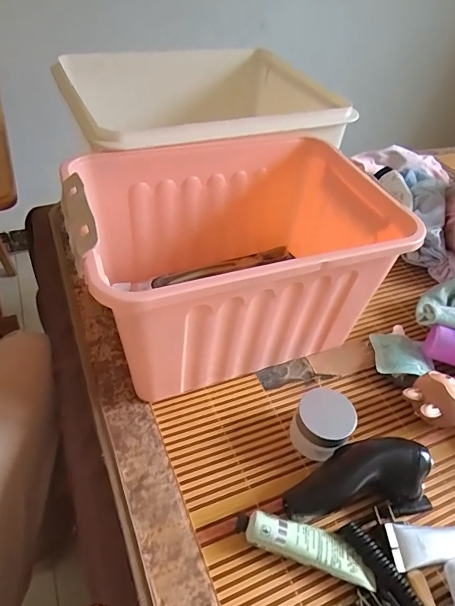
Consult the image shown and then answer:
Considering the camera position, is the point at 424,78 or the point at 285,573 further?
the point at 424,78

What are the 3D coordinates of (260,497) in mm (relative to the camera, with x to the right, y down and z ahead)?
(29, 168, 373)

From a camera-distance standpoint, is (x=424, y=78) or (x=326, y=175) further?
(x=424, y=78)

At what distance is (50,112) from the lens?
982mm

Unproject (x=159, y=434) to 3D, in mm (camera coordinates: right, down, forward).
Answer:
(-64, 124, 407)

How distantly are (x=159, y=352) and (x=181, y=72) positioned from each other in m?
0.418

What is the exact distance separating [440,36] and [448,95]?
24.8 centimetres

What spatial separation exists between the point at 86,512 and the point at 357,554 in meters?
0.229

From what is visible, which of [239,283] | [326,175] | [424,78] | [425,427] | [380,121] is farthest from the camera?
[380,121]

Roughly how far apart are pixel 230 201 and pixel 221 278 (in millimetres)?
225

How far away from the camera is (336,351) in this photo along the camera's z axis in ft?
1.618

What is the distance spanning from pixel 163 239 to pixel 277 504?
0.319 meters

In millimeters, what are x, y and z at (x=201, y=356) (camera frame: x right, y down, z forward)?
(-24, 50, 405)

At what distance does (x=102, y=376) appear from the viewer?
17.61 inches

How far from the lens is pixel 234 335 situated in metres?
0.399

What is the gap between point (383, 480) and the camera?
365 mm

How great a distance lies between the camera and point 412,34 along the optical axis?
1.220 meters

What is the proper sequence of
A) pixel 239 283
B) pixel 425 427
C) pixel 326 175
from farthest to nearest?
pixel 326 175, pixel 425 427, pixel 239 283

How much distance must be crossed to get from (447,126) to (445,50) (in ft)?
1.130

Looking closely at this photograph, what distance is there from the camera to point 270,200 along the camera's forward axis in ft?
1.740

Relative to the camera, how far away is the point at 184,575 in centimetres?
32.6

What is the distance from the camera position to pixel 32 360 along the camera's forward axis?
0.457 m
